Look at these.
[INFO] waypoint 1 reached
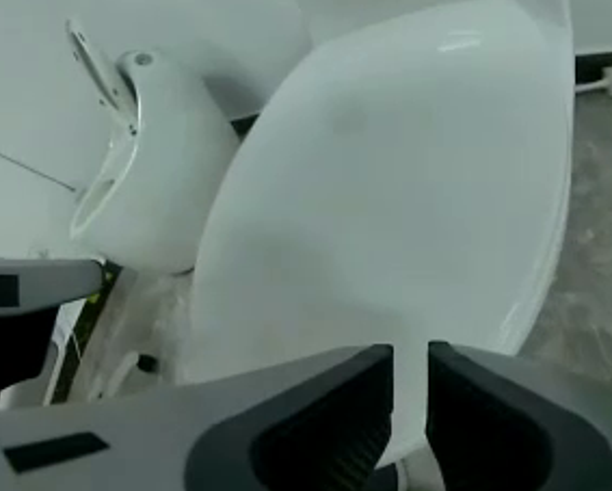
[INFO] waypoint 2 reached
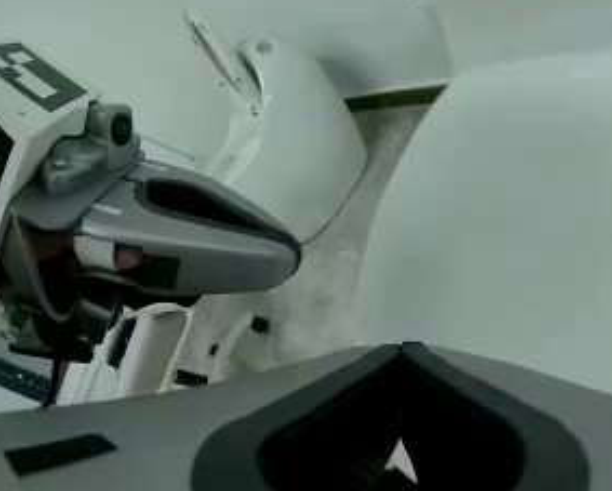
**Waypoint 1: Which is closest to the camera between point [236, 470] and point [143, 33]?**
point [236, 470]

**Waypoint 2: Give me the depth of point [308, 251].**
128.8cm

